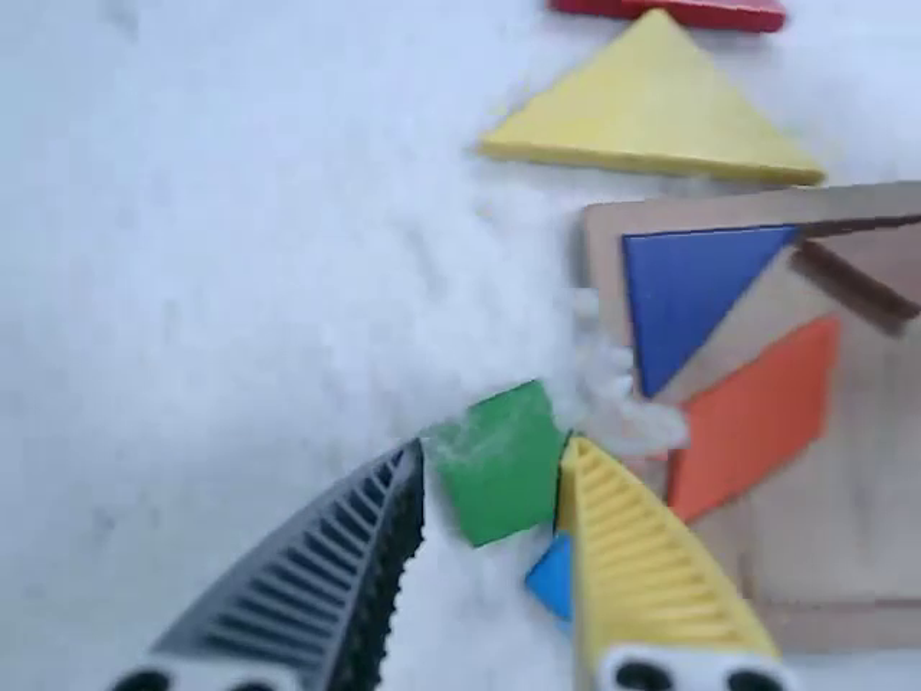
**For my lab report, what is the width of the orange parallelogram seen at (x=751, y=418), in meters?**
I'd estimate 0.028 m.

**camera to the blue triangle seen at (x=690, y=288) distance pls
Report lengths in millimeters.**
That's 173 mm.

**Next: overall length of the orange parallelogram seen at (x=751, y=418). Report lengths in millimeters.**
Roughly 53 mm.

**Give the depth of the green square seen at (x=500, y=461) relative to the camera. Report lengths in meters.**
Estimated at 0.169 m.

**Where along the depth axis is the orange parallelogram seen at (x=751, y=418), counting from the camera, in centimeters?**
Its depth is about 17.2 cm.

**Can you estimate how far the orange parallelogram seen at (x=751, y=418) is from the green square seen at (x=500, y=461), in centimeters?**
6.7 cm

